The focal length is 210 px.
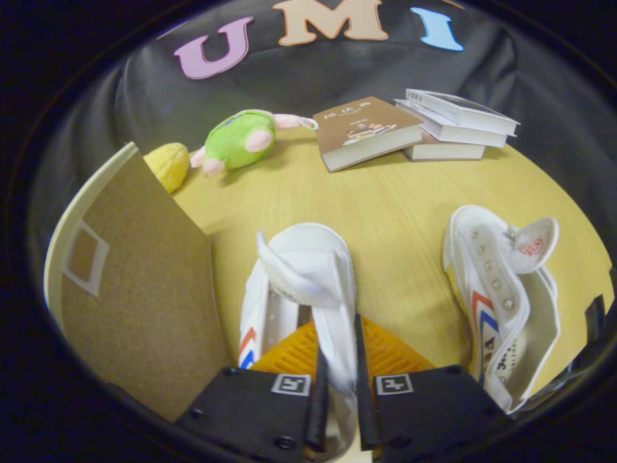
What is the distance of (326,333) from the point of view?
0.341 feet

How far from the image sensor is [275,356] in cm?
9.1

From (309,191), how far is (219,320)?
0.225 metres

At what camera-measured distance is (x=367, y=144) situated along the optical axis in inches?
11.15

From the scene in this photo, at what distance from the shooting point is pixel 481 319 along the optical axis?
0.325ft

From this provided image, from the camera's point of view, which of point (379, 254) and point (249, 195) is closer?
point (379, 254)

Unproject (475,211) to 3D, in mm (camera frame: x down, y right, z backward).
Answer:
(-26, 165, -163)

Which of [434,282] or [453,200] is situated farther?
[453,200]

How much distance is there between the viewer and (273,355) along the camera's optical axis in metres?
0.092

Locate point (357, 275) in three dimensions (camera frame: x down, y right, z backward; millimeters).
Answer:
(49, 47, -198)

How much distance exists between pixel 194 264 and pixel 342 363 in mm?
178

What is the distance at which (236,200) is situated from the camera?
31.8 cm

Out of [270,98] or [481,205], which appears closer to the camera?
[481,205]

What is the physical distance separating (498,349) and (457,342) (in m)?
0.064

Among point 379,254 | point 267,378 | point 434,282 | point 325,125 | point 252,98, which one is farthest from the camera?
point 252,98

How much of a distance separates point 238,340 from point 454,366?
176mm

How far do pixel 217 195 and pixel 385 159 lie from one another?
0.978 ft

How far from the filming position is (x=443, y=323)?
5.58 inches

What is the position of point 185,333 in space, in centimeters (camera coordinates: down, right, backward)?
(8.6, -10.0, -12.3)

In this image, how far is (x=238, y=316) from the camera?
184 mm

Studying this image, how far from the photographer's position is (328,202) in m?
0.278

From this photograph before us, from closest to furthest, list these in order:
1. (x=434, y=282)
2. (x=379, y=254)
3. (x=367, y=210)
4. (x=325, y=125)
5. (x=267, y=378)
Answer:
(x=267, y=378) → (x=434, y=282) → (x=379, y=254) → (x=367, y=210) → (x=325, y=125)

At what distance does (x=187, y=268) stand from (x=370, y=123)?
360 mm
